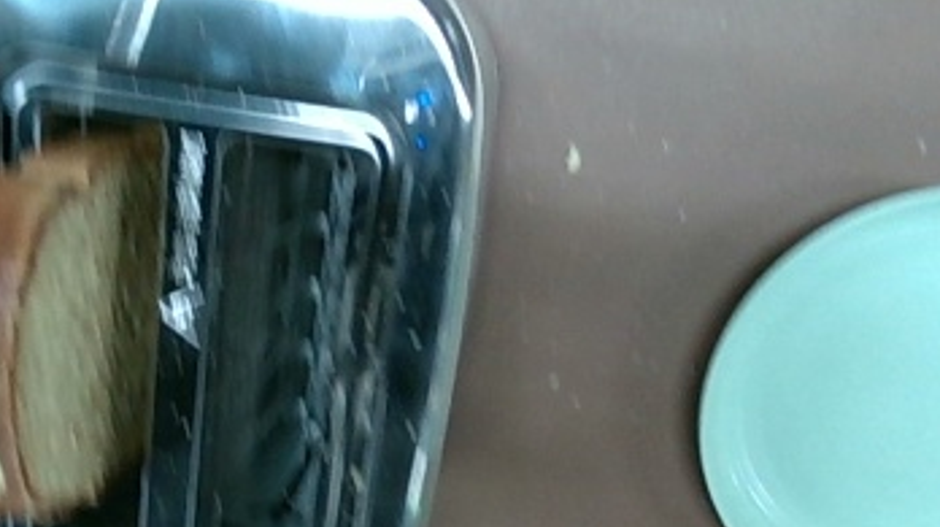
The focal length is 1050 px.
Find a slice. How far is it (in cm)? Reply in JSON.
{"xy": [52, 306], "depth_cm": 28.0}
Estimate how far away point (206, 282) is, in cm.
30.2
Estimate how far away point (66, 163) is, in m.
0.282
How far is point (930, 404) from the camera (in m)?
0.465
